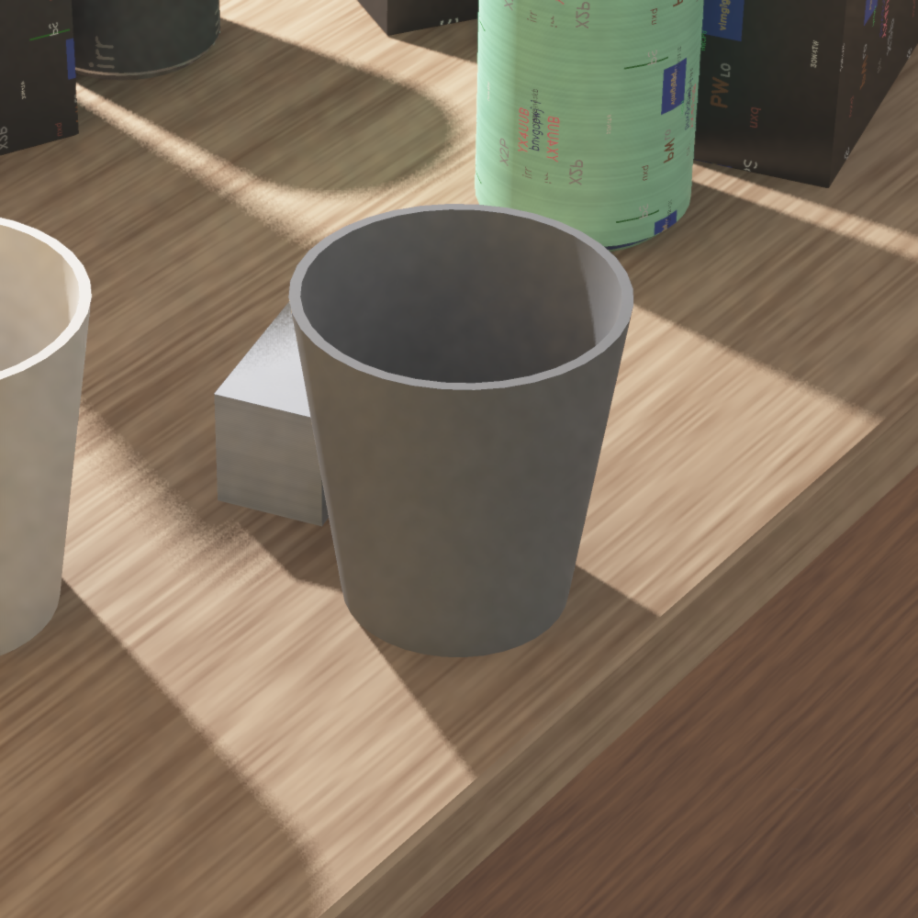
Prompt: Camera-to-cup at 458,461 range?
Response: 85.0 cm

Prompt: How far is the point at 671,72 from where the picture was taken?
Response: 103.5 cm

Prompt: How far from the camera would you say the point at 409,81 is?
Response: 115.9 cm

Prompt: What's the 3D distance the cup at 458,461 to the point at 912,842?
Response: 129.5 cm

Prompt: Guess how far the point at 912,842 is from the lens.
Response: 209.1 cm

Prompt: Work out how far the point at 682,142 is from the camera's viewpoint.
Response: 105.7 cm

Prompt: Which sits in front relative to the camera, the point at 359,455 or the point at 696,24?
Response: the point at 359,455

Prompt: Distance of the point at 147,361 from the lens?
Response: 101.4 cm

